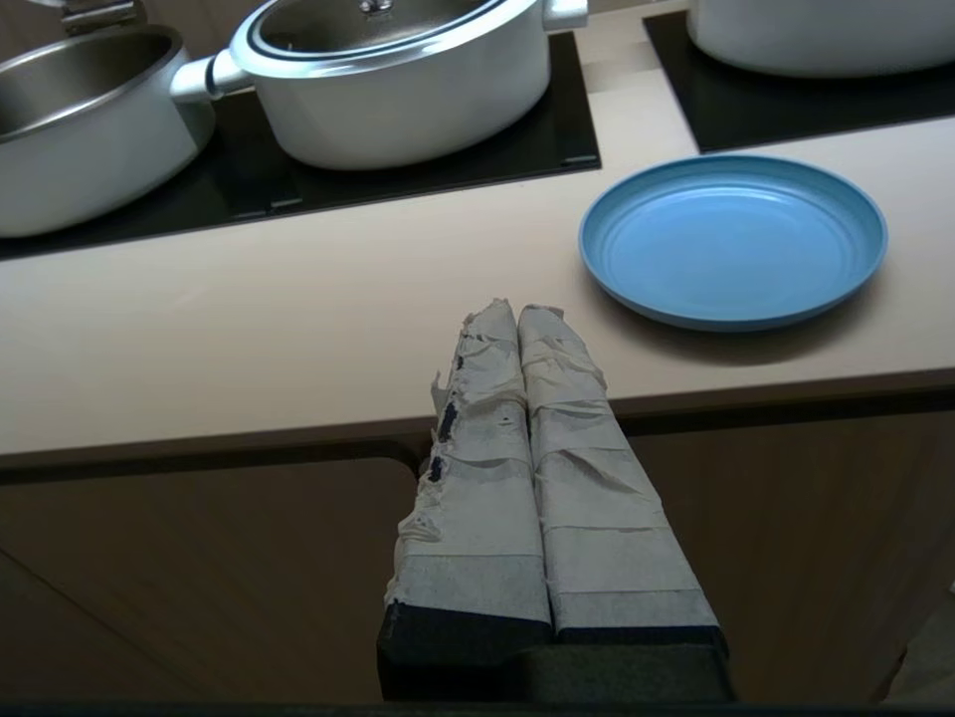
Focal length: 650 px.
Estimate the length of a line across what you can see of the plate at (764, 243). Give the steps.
Actual size ≈ 19.6 cm
Opposite edges: (578, 243), (887, 243)
Apparent size = 887 - 578 = 309 px
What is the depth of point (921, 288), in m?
0.40
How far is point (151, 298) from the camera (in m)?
0.58
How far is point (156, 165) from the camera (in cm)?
71.0
